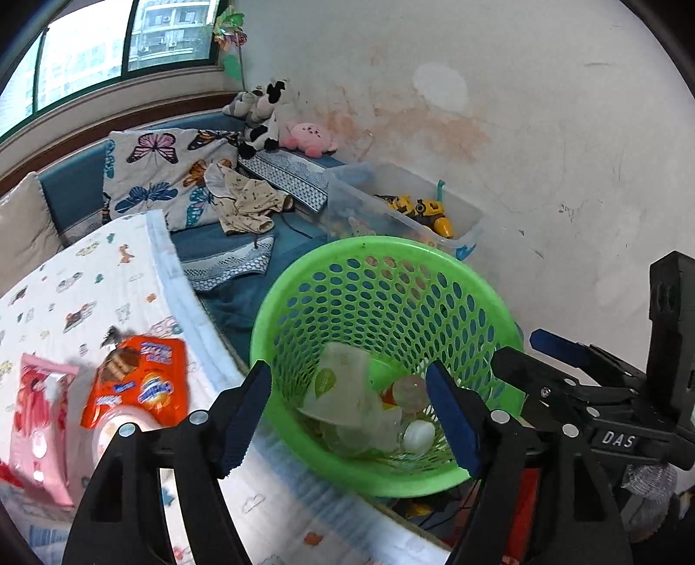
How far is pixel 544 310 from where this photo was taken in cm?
70.6

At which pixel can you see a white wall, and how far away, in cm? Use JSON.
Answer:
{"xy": [543, 131], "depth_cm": 47.3}

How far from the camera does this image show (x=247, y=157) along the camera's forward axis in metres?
1.002

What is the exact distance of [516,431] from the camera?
0.062 metres

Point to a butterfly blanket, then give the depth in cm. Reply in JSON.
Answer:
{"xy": [165, 174], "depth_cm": 75.5}

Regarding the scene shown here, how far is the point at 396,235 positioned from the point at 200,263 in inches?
22.64

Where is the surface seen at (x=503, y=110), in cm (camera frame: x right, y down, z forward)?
(44.2, -52.3, 52.2)

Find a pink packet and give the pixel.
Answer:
(39, 417)

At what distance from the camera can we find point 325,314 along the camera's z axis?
0.355 metres

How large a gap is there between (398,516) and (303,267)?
250 mm

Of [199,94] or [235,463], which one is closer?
[235,463]

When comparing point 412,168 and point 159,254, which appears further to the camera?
point 412,168

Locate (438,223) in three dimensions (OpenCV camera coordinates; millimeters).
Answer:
(264, -209, 724)

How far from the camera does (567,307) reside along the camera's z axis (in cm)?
64.2

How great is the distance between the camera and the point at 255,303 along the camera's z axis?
656mm

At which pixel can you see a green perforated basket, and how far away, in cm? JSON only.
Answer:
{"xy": [348, 270], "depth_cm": 32.3}

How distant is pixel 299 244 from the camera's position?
848mm

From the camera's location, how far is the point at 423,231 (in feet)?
1.835

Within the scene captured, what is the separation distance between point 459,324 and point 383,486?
0.755 ft

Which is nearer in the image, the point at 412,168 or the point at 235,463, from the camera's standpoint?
the point at 235,463

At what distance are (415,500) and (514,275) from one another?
0.715 meters

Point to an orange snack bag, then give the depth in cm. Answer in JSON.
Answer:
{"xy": [139, 383], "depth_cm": 16.2}
